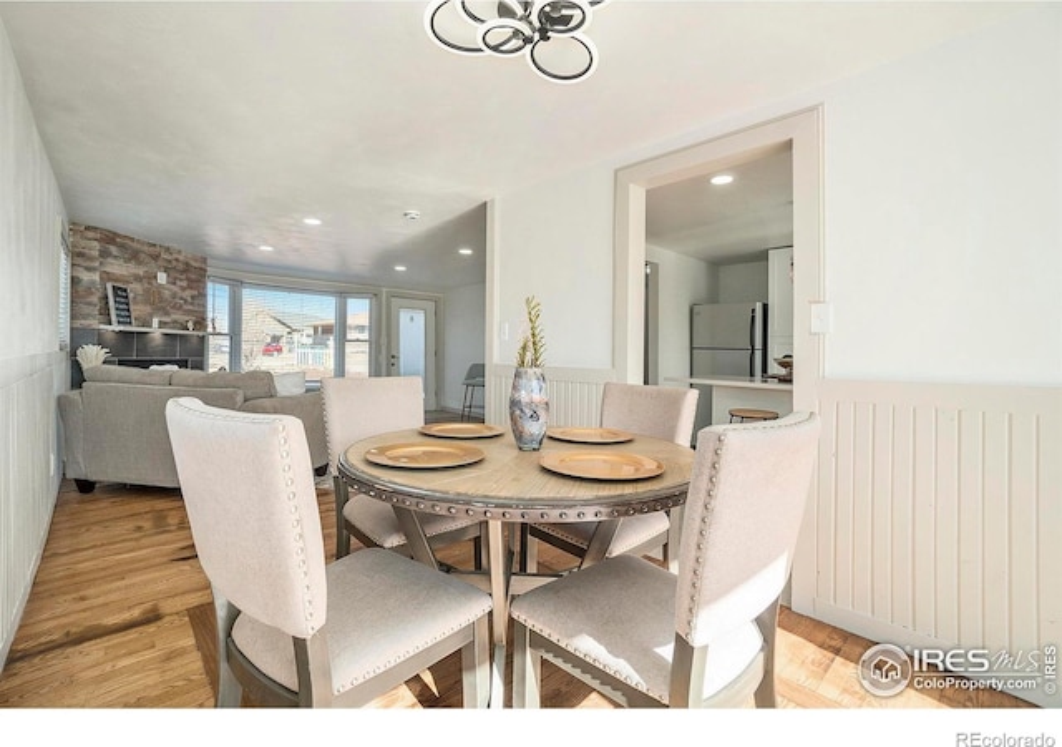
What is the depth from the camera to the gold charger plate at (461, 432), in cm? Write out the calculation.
Edges: (419, 430), (503, 430)
Real span across the view ≈ 31.7 cm
Apparent span = 503 - 419 = 84 px
Focal length ≈ 490 px
Distance from the camera = focal length × real span / apparent span = 490 × 31.7 / 84 = 184.9 cm
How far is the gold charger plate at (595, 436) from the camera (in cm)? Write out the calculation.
Edges: (546, 434), (633, 437)
Real span across the view ≈ 31.9 cm
Apparent span = √((633 - 546)² + (437 - 434)²) = 87 px
Distance from the camera = focal length × real span / apparent span = 490 × 31.9 / 87 = 179.7 cm
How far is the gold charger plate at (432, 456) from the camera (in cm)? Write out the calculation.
Edges: (364, 456), (485, 456)
Real span across the view ≈ 34.6 cm
Apparent span = 485 - 364 = 121 px
Distance from the camera = focal length × real span / apparent span = 490 × 34.6 / 121 = 140.1 cm
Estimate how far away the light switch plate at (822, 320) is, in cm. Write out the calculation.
Edges: (820, 301), (820, 335)
Real span across the view ≈ 13.8 cm
Apparent span = 335 - 301 = 34 px
Distance from the camera = focal length × real span / apparent span = 490 × 13.8 / 34 = 198.9 cm
